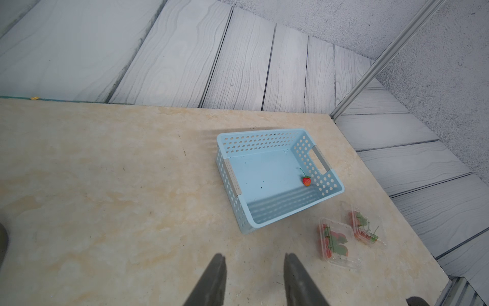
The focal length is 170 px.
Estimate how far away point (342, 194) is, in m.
0.552
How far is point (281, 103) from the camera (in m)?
0.672
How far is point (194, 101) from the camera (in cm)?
51.4
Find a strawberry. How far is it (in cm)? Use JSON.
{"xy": [306, 179], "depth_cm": 49.9}
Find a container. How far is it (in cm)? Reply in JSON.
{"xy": [337, 238], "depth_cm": 41.6}
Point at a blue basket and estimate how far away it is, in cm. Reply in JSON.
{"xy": [262, 158], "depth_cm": 49.7}
